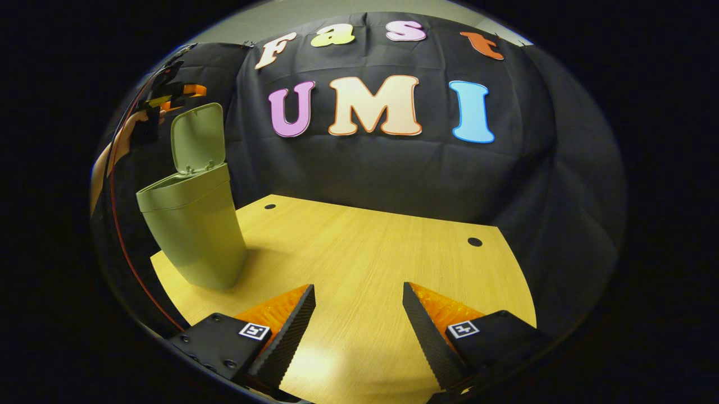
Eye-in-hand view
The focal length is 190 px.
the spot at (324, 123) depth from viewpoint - 0.626 m
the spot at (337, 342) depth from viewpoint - 0.224 m
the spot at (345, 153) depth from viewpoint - 0.657 m
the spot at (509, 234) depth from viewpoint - 0.560 m
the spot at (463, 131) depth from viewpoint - 0.474 m
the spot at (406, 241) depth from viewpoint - 0.495 m
